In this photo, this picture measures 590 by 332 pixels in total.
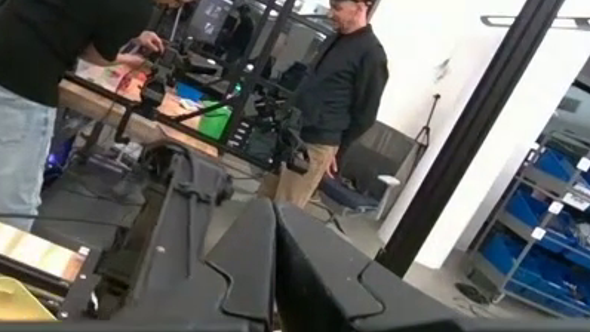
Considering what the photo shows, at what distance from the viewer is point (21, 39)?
47.89 inches

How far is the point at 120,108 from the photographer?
178.1 centimetres

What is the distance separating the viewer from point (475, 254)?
473.1cm

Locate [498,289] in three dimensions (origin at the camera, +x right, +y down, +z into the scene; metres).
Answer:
(1.745, 1.065, 4.473)

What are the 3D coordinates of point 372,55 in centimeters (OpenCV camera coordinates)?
(32.7, -47.4, 209.3)

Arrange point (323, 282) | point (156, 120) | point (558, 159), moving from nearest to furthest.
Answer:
point (323, 282) < point (156, 120) < point (558, 159)

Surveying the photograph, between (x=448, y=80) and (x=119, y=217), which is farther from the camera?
(x=448, y=80)

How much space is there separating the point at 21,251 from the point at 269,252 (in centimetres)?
84.3

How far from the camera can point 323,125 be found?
7.001ft

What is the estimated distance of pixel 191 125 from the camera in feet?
6.28

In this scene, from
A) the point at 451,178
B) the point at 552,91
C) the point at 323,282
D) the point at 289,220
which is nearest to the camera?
the point at 323,282

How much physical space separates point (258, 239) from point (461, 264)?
5220mm

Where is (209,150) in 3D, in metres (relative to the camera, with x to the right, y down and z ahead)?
(-0.335, -0.061, 1.853)

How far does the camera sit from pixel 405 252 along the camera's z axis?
729 millimetres

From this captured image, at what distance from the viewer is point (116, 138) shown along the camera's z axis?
176.9 cm

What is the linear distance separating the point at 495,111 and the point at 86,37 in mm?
1103

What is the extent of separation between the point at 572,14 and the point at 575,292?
2614 mm

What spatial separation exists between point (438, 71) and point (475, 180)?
37.36 inches

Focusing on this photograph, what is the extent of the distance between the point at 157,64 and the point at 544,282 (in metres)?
4.08

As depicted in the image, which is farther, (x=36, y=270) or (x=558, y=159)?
(x=558, y=159)

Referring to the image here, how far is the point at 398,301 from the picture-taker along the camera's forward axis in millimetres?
65

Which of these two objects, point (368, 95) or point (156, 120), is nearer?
point (156, 120)

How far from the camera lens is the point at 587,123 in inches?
195.46
